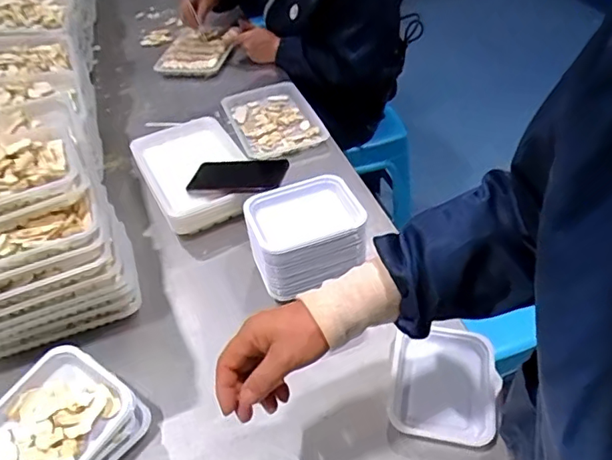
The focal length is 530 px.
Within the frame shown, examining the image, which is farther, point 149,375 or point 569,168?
point 149,375

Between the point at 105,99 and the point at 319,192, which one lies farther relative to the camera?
the point at 105,99

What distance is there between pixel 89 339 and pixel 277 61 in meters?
0.81

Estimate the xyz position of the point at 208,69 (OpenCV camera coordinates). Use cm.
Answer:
(-23.2, -38.2, 125.7)

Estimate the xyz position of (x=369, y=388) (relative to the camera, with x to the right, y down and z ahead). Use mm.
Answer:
(77, 194, 645)

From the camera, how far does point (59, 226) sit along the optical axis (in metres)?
0.63

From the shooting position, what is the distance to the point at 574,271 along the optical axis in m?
0.25

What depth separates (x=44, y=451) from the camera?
548mm

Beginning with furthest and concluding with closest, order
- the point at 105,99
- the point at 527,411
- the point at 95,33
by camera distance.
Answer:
1. the point at 95,33
2. the point at 105,99
3. the point at 527,411

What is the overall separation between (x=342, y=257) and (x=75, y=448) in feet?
1.27

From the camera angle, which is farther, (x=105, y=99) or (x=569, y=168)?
(x=105, y=99)

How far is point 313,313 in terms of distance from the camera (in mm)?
425

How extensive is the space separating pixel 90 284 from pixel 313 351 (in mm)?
359

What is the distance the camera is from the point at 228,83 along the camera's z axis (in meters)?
1.20

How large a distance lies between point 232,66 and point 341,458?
38.52 inches

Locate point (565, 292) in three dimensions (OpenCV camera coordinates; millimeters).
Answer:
(128, 31, 260)

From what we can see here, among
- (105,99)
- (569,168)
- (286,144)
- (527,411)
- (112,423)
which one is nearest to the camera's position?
(569,168)

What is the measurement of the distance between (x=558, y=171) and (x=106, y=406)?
522mm

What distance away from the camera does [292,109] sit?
1108 mm

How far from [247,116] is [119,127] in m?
0.27

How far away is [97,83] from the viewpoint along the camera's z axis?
1211 millimetres

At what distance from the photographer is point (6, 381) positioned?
0.71m

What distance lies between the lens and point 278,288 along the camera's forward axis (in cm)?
70.9
